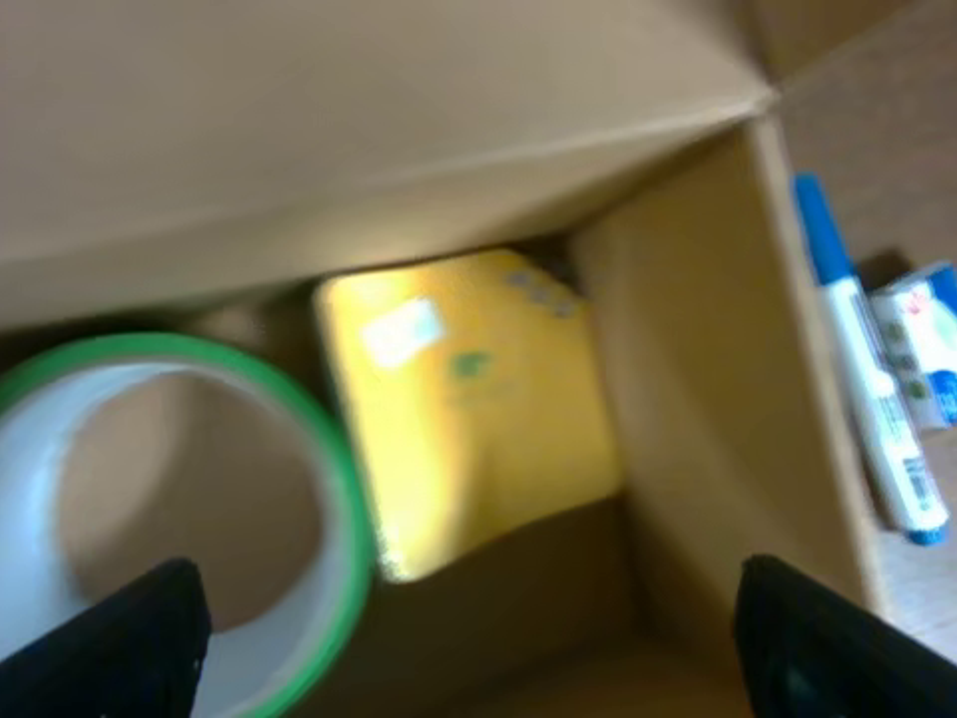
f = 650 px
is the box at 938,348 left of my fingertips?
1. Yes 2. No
2. No

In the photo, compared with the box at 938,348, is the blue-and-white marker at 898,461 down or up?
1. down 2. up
1. down

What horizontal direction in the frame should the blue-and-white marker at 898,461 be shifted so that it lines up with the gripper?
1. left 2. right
1. left

